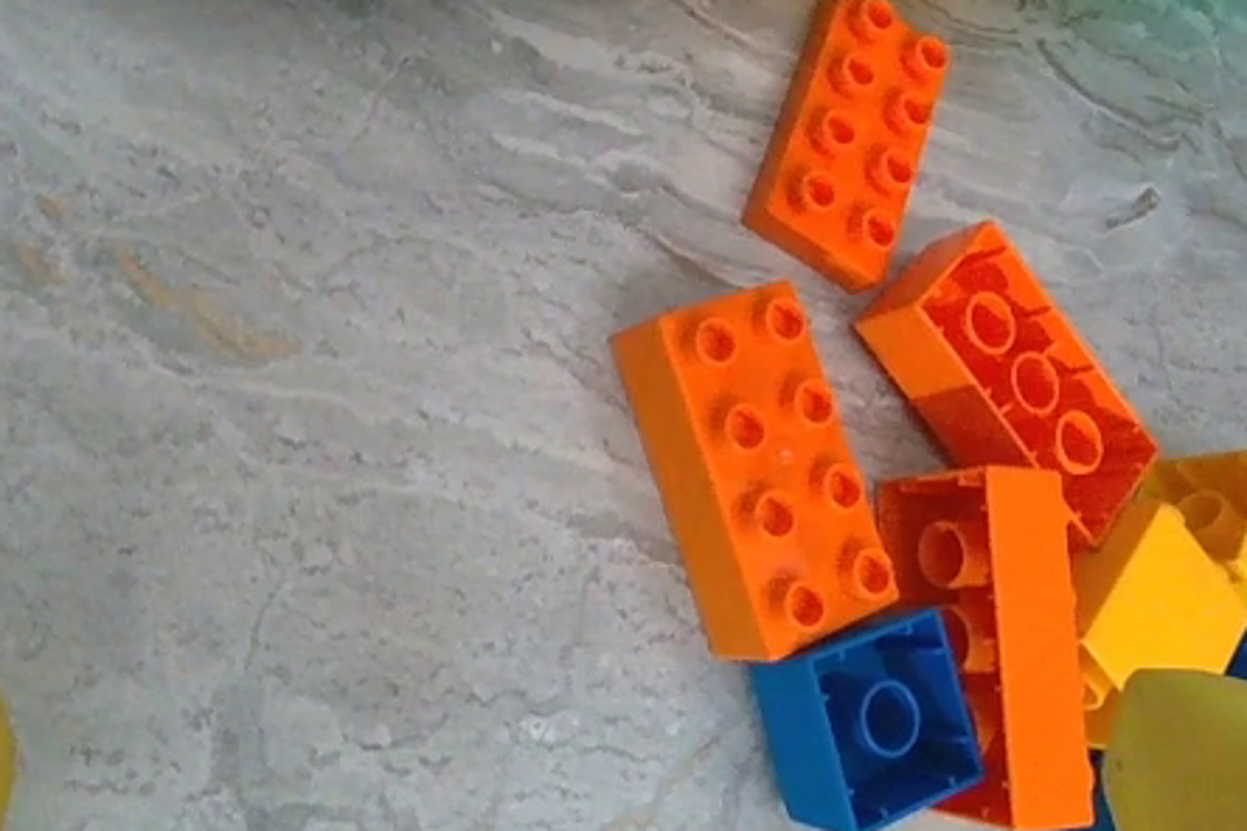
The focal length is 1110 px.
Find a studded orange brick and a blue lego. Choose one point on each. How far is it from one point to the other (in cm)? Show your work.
Studded orange brick: at (973, 540), depth ≈ 20.9 cm
Blue lego: at (869, 722), depth ≈ 19.9 cm
Gap across the image ≈ 3.9 cm
Depth gap = 20.9 - 19.9 = 1.0 cm
Total distance = sqrt(gap across the image^2 + depth gap^2) = sqrt(3.9^2 + 1.0^2) = 4.0 cm
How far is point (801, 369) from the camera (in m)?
0.206
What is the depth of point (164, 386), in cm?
17.8
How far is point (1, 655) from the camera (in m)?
0.160
